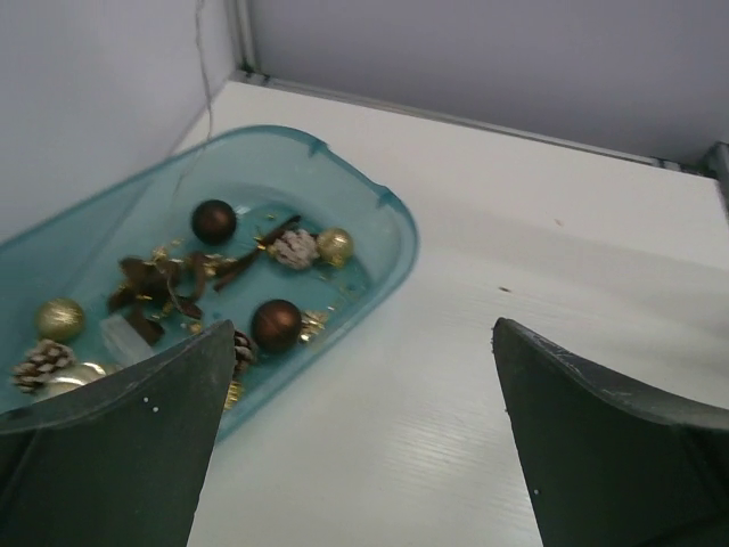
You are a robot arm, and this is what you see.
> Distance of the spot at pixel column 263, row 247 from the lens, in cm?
47.0
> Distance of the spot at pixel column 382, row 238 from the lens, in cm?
44.4
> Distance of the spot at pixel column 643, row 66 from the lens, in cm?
58.4
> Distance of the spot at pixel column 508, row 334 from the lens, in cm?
13.5
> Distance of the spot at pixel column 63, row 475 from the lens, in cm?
6.6
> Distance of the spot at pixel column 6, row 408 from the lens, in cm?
32.9
